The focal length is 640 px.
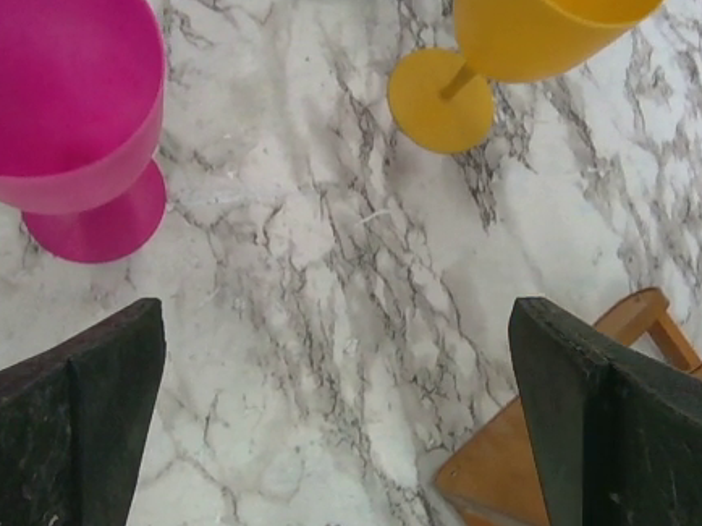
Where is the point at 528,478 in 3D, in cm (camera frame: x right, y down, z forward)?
(8.2, 9.9, 29.5)

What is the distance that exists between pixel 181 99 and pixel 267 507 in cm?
23.5

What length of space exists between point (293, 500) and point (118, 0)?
26.2cm

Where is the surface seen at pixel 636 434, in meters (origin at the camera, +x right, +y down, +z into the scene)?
(0.038, 0.023, 0.085)

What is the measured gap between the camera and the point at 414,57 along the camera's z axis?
41.6 centimetres

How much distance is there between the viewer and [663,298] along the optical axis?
0.39 m

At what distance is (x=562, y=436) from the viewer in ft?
0.38

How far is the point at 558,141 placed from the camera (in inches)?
17.20

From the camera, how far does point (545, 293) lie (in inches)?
16.24

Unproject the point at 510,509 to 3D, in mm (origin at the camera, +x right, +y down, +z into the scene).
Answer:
(70, 108, 282)

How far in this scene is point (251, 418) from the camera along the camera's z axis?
1.159ft

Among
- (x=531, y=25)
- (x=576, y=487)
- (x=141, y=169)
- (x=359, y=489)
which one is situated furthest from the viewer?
(x=359, y=489)

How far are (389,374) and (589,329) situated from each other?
26.4 cm

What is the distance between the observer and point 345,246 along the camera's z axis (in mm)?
384

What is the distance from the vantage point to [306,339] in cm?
36.8

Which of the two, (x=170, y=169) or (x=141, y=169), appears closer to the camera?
(x=141, y=169)

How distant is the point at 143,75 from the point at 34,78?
52 millimetres

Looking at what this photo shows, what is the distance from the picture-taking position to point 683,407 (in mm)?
81

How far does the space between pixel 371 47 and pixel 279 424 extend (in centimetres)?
24.2

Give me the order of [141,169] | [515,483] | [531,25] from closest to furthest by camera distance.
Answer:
1. [141,169]
2. [531,25]
3. [515,483]

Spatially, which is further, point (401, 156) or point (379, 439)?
point (401, 156)

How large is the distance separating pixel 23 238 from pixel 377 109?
219mm
